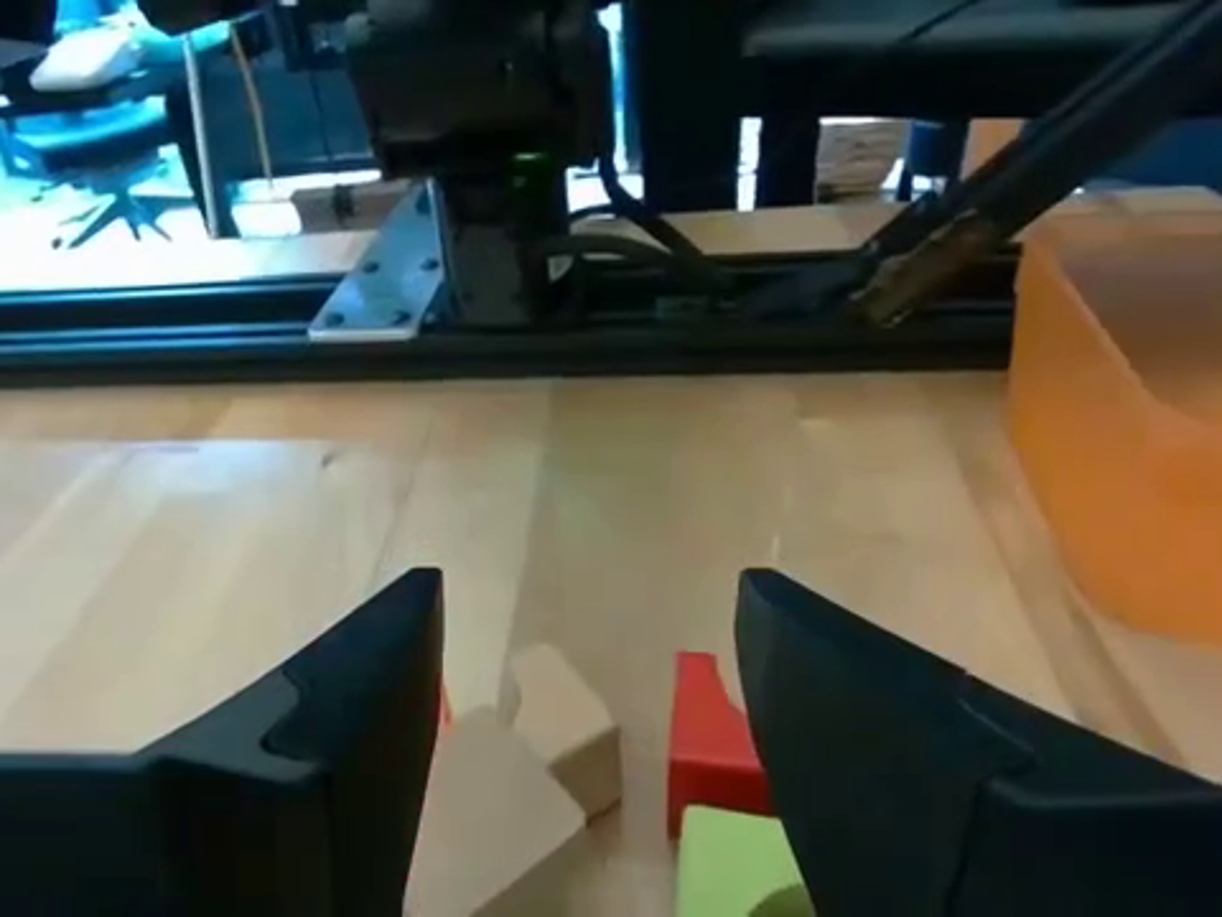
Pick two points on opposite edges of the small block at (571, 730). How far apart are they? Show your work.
Physical span ≈ 3.7 cm
Endpoints: (512, 659), (620, 788)
Span in the image = √((620 − 512)² + (788 − 659)²) = 168 px
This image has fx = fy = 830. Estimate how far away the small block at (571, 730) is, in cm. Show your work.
Distance = focal length × physical span ÷ span in the image = 830 × 3.7 ÷ 168 = 18.3 cm
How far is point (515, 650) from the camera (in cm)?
23.2
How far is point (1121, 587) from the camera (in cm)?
21.3
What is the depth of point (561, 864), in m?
0.128
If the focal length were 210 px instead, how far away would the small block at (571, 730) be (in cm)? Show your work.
Distance = focal length × physical span ÷ span in the image = 210 × 3.7 ÷ 168 = 4.6 cm
